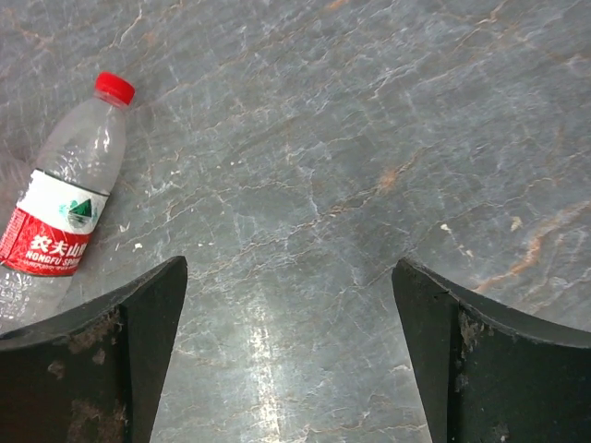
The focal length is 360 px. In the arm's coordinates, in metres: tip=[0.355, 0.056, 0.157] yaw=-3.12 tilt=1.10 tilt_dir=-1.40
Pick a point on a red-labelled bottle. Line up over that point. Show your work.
Red-labelled bottle: pixel (60, 212)
Going straight down, the gripper lands at: (340, 278)
Offset right in the picture ~ -0.223 m
Offset up in the picture ~ 0.055 m
Picture right, in the arm's axes = (cos(yaw), sin(yaw)) = (cos(-3.12), sin(-3.12)) = (-1.000, -0.022)
Picture up, in the arm's axes = (-sin(yaw), cos(yaw)) = (0.022, -1.000)
Move = offset right * picture right + offset up * picture up = -0.223 * (-1.000, -0.022) + 0.055 * (0.022, -1.000) = (0.224, -0.050) m
Goal = tip + move = (0.355, 0.056) + (0.224, -0.050) = (0.579, 0.006) m
Length of the move = sqrt(0.224**2 + (-0.050)**2) = 0.230 m
Lined up to begin with (within 0.02 m)? 0.230 >= 0.02, so no
